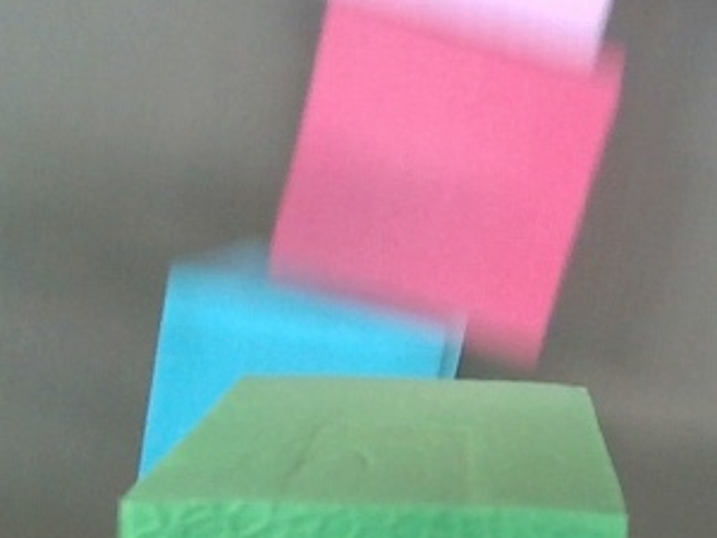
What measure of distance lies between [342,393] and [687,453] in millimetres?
129

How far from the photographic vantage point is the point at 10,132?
26.5 cm

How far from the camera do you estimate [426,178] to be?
184mm

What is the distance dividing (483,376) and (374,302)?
0.068m

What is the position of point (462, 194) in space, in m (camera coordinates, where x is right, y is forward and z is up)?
(0.021, 0.183, 0.015)

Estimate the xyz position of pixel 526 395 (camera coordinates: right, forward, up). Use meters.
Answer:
(0.028, 0.150, -0.021)

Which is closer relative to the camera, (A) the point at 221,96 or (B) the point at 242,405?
(B) the point at 242,405

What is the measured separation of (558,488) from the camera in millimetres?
111

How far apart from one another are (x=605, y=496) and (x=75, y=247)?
0.195 meters

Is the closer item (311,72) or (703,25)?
(703,25)

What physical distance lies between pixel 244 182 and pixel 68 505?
0.370 ft

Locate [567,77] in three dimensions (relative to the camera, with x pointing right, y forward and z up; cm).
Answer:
(4.0, 17.5, 3.7)

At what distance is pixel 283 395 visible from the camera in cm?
15.0

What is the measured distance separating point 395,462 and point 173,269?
15.4 centimetres

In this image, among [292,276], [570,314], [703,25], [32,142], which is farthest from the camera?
[32,142]

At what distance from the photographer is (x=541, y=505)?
0.105m

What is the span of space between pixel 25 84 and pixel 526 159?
0.151 m

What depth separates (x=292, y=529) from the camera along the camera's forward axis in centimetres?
10.8

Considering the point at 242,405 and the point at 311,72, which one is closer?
the point at 242,405

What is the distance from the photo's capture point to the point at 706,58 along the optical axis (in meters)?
0.220

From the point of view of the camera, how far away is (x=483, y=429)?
0.435ft

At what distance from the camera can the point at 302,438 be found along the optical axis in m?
0.130

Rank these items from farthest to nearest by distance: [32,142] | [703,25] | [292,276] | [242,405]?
[32,142], [703,25], [292,276], [242,405]
